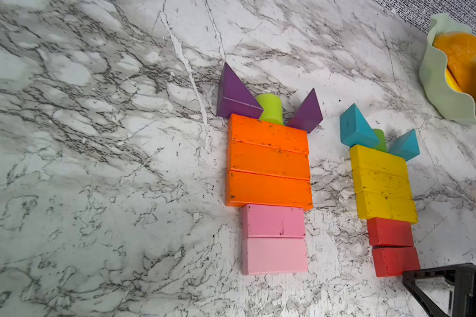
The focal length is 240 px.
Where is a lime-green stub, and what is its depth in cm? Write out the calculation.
Location: (270, 108)
Edges: (268, 93), (271, 122)
Size in the image = sqrt((271 - 268)^2 + (122 - 93)^2) = 29 px
Real size ≈ 3.1 cm
Depth = focal length * real size / size in the image = 240 * 3.1 / 29 = 25.7 cm
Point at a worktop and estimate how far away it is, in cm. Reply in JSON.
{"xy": [67, 159], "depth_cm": 18.3}
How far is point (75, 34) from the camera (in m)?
0.212
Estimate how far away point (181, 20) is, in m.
0.264
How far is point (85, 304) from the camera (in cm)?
16.4
